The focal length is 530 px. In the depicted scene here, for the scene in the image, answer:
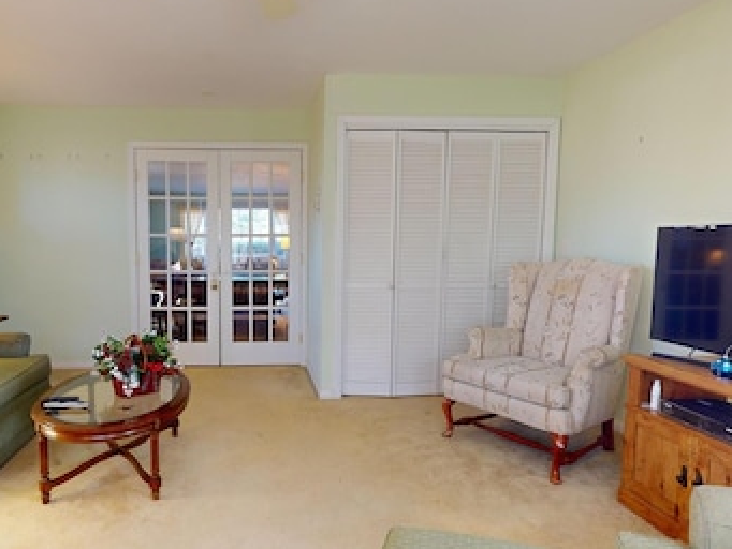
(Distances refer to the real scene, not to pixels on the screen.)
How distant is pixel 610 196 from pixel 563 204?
0.49m

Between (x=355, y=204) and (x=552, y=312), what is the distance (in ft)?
4.76

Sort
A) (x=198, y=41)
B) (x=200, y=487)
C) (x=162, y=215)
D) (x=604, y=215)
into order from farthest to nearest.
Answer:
1. (x=162, y=215)
2. (x=604, y=215)
3. (x=198, y=41)
4. (x=200, y=487)

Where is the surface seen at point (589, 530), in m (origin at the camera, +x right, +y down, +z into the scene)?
(0.89, 1.07, 2.37)

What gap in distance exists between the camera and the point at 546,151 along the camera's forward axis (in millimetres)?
4093

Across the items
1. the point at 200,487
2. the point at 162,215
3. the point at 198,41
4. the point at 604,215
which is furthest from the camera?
the point at 162,215

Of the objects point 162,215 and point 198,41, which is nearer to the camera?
point 198,41

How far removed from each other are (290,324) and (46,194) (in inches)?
96.6

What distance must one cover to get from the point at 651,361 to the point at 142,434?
2.34 m

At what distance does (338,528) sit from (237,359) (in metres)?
2.72

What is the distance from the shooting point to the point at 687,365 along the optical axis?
8.20ft

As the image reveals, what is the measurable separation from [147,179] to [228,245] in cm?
92

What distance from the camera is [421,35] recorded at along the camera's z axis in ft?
10.0

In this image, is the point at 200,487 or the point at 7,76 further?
the point at 7,76

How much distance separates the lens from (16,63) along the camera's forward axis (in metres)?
3.02

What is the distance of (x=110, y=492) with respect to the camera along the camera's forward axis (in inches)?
90.5

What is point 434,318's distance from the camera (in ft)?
13.2

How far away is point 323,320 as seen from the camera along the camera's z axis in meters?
3.87

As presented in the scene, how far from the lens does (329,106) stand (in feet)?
12.1

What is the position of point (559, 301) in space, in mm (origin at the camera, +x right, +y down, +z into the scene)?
(1098, 165, 3408)

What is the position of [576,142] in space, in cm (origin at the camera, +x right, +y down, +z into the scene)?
(136, -89, 392)

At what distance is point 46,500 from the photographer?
2.14 m
